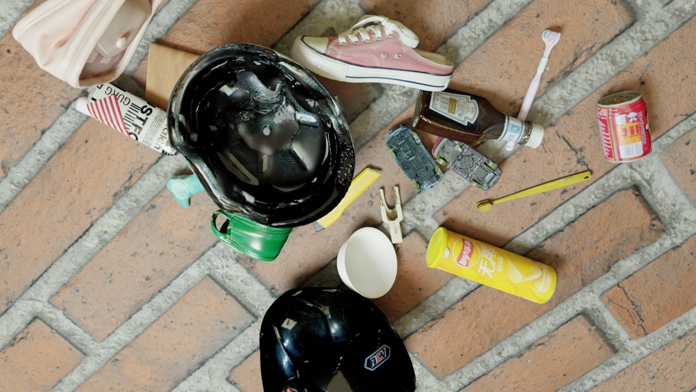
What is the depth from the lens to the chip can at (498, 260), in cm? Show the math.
Edges: (428, 243), (555, 289)
Real size parallel to the image plane ≈ 23.0 cm
Size in the image = √((555 − 428)² + (289 − 243)²) = 135 px
Focal length ≈ 500 px
Distance = focal length × real size / size in the image = 500 × 23.0 / 135 = 85.2 cm
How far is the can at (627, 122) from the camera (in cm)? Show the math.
Edges: (623, 91), (622, 162)
Real size parallel to the image plane ≈ 10.9 cm
Size in the image = √((623 − 622)² + (162 − 91)²) = 71 px
Distance = focal length × real size / size in the image = 500 × 10.9 / 71 = 76.8 cm
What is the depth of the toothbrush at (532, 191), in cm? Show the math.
Edges: (476, 208), (591, 174)
Real size parallel to the image plane ≈ 20.0 cm
Size in the image = √((591 − 476)² + (208 − 174)²) = 120 px
Distance = focal length × real size / size in the image = 500 × 20.0 / 120 = 83.3 cm
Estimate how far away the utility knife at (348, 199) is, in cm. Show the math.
Edges: (376, 169), (316, 231)
Real size parallel to the image plane ≈ 14.7 cm
Size in the image = √((376 − 316)² + (231 − 169)²) = 86 px
Distance = focal length × real size / size in the image = 500 × 14.7 / 86 = 85.5 cm
